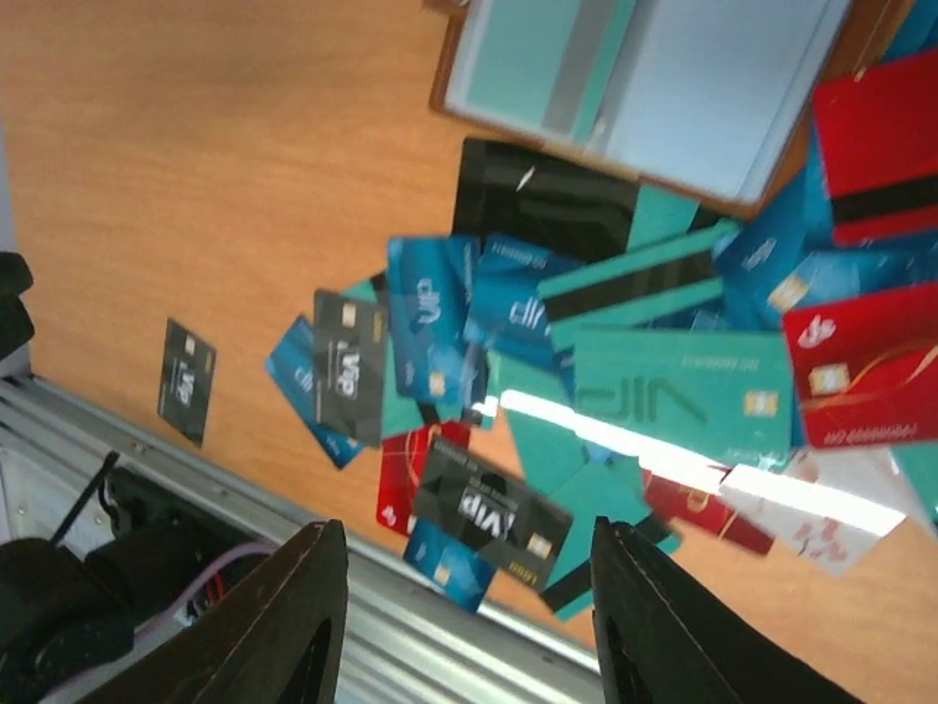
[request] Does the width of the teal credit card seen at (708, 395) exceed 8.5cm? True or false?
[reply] False.
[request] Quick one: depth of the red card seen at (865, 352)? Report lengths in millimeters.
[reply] The camera is 197mm from the red card seen at (865, 352).
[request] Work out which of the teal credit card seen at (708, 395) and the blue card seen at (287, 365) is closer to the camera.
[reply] The teal credit card is in front.
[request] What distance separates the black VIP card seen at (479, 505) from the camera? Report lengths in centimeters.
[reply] The depth is 30.3cm.
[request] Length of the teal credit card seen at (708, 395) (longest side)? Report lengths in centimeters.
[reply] Around 8.5cm long.
